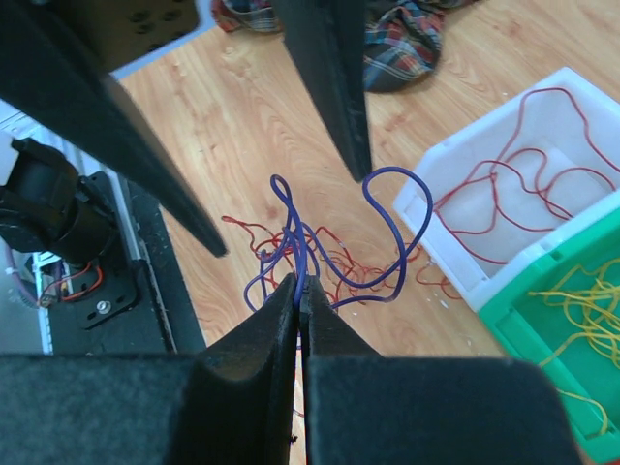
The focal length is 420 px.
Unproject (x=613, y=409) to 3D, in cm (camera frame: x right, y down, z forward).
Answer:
(22.1, 12.8, 29.5)

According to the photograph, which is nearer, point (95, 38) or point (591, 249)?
point (95, 38)

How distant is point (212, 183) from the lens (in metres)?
0.49

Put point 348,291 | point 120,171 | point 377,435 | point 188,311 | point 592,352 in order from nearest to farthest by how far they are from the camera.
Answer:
point 377,435, point 120,171, point 592,352, point 348,291, point 188,311

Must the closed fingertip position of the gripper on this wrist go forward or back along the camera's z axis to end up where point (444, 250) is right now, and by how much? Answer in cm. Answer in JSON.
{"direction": "forward", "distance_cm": 19.2}

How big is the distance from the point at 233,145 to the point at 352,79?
39.6 centimetres

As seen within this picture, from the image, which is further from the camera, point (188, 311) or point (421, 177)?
point (188, 311)

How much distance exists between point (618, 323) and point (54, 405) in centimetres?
38.8

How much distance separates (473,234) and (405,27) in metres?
0.26

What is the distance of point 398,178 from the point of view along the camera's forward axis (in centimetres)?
42.8

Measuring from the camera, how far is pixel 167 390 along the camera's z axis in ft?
0.11

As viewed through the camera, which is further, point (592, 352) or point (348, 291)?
point (348, 291)

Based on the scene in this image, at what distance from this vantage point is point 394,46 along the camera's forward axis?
1.551 feet

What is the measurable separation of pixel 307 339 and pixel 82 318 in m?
0.43

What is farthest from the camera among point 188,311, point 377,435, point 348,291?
point 188,311

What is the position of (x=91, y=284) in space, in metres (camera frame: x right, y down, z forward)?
(-0.237, 0.056, 0.457)

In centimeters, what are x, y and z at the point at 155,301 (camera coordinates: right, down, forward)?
(-16.3, 7.3, 44.5)

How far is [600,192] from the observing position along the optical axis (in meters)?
0.36

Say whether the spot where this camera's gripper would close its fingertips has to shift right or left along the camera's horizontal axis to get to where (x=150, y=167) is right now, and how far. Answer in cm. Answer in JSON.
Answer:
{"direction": "left", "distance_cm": 4.2}

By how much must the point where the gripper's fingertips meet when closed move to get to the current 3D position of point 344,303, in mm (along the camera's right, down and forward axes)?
(34, 46, 232)

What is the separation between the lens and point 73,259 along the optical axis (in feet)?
1.47

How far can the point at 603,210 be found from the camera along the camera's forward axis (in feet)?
0.94

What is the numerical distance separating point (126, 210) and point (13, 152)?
161 mm

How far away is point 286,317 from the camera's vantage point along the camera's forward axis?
0.333ft

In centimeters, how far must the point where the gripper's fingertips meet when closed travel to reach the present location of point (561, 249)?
21.8

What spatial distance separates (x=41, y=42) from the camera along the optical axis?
0.09 m

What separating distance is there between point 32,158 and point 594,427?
482 mm
